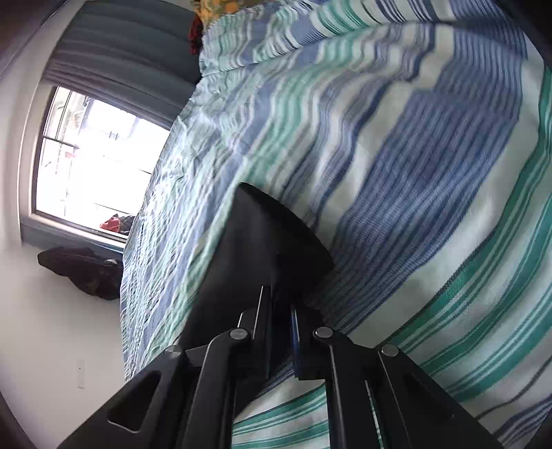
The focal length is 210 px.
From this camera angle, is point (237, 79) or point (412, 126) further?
point (237, 79)

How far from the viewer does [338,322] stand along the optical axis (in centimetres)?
10.7

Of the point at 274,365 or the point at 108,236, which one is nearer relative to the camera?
the point at 274,365

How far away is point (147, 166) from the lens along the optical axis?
82.50 inches

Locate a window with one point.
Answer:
(96, 165)

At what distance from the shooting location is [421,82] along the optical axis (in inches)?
2.94

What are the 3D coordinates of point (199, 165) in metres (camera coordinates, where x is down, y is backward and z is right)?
(-0.148, -0.401, -0.165)

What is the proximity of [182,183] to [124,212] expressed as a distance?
2873 mm

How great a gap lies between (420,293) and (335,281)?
51 millimetres

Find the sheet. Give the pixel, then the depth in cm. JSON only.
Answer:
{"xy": [431, 172], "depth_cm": 7.0}

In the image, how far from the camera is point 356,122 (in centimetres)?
10.2

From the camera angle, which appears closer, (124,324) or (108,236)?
(124,324)

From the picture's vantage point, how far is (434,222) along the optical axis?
0.228 ft

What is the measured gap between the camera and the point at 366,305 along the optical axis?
0.320 ft

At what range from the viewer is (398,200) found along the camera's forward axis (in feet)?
0.281

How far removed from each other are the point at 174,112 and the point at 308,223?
1992 millimetres

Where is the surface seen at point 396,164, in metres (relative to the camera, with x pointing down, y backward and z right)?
(-0.034, -0.084, 0.055)

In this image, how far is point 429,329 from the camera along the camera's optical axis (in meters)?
0.066

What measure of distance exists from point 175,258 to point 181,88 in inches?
70.95
